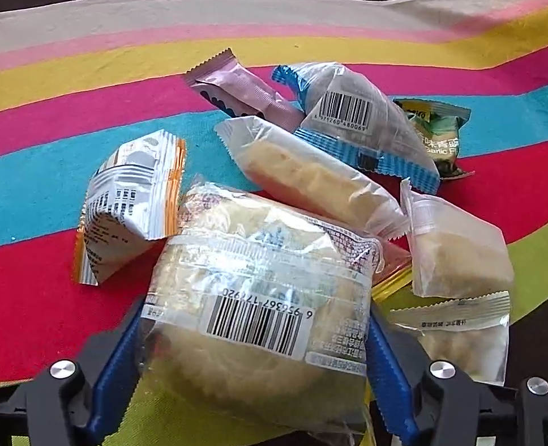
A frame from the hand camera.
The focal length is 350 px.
> How far away from the viewer does the surface at (426, 276) sit?
It's roughly 128 millimetres from the lens.
> I'd like the distance from the camera to the surface at (162, 49).
Looks like 230 millimetres.
> Which is at less depth: the surface at (286, 408) or the surface at (140, 76)?
That would be the surface at (286, 408).
> Is the surface at (450, 368) out past 140 millimetres from the camera? (Y/N)
N
> How far is the surface at (243, 85) away from the surface at (140, 76)?
Estimated: 88 millimetres.
